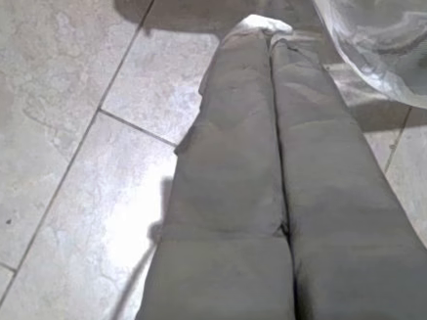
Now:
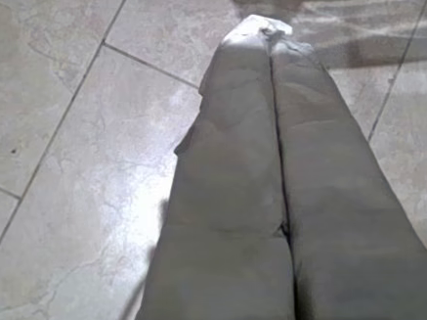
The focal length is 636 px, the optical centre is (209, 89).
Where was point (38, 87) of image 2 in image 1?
[33, 155]
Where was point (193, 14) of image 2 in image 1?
[191, 78]
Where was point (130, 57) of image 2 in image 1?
[127, 123]
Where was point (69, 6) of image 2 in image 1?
[65, 71]
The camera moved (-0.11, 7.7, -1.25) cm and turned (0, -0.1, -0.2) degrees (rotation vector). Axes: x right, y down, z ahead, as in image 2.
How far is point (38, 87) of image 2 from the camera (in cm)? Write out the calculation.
Same point in image 1: (33, 155)
Lens distortion: small
Without the rotation = (33, 155) rotated by (0, 0.1, 0.2) degrees = (34, 154)
Shift in y = 154 - 87 = 67 px
Pixels from centre = 154 - 89 = 65 px
Depth = (focal length · move down - pixels from centre · move ahead) / shift = (636 · 7.7 - 65 · (-1.25)) / 67 = (4897.2 - (-81.25)) / 67 = 4978.45 / 67 = 74.3 cm
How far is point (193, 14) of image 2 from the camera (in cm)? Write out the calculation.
Same point in image 1: (191, 78)
Lens distortion: small
Without the rotation = (191, 78) rotated by (0, 0.1, 0.2) degrees = (192, 78)
Shift in y = 78 - 14 = 64 px
Pixels from centre = 78 - 89 = -11 px
Depth = (focal length · move down - pixels from centre · move ahead) / shift = (636 · 7.7 - (-11) · (-1.25)) / 64 = (4897.2 - 13.75) / 64 = 4883.45 / 64 = 76.3 cm
